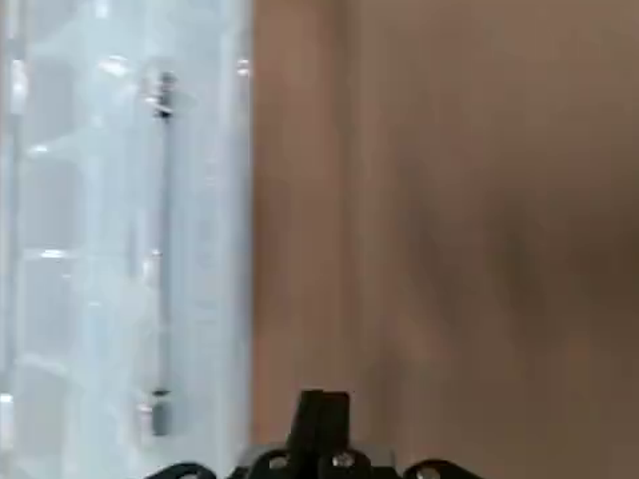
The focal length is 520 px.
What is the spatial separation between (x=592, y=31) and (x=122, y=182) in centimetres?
25.0

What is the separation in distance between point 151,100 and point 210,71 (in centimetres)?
4.0

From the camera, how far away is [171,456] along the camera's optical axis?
0.814 ft

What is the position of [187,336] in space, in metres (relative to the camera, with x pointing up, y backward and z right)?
(-0.045, -0.243, -0.060)

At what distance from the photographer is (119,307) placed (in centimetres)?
29.9

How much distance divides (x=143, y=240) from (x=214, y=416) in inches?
4.14

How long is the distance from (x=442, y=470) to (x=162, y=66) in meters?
0.235

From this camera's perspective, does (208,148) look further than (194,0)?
No

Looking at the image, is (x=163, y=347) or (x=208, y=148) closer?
(x=208, y=148)

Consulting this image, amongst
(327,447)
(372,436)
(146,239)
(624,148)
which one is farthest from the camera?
(146,239)

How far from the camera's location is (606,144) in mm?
148

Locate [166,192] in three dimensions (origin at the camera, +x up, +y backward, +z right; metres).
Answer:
(0.022, -0.253, -0.073)

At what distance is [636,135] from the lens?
142 mm

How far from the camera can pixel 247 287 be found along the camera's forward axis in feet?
0.798

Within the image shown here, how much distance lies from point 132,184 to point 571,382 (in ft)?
0.785

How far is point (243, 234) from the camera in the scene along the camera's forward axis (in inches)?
9.44

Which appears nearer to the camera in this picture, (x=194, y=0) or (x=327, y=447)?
(x=327, y=447)

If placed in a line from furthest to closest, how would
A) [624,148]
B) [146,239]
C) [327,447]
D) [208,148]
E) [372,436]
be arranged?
[146,239] → [208,148] → [372,436] → [624,148] → [327,447]

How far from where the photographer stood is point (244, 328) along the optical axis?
23.8 centimetres

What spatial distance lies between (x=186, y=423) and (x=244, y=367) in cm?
3.9

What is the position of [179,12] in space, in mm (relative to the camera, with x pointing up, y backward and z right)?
(115, -265, -71)

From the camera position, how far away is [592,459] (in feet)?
0.490

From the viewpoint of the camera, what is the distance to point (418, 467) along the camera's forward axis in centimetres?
10.7
